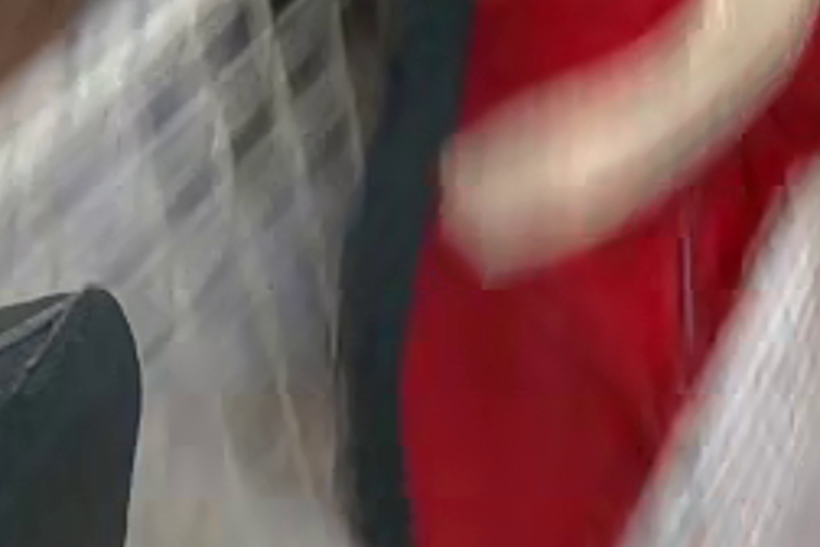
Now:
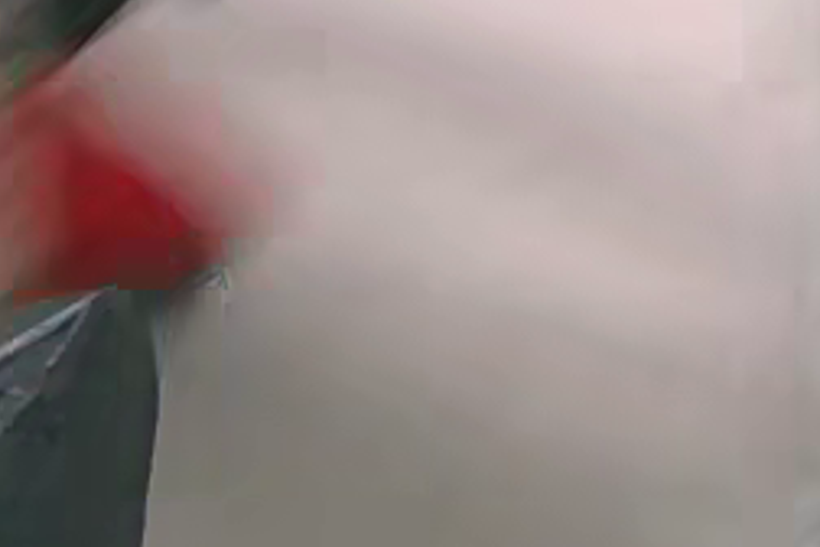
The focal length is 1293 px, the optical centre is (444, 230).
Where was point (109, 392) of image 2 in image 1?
on the gripper
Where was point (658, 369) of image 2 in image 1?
out of view
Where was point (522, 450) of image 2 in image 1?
out of view
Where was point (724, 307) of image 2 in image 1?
out of view
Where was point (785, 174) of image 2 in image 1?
out of view
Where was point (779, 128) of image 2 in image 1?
out of view
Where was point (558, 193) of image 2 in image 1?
out of view
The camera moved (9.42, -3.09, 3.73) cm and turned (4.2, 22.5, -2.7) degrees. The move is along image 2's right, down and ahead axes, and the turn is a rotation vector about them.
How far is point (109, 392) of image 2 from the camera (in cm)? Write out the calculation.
Same point in image 1: it moves with the camera, so can't triangulate
Depth by eye ~ 8.8 cm
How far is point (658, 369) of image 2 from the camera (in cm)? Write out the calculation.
Same point in image 1: out of view, so can't triangulate
Depth by eye ~ 32.8 cm
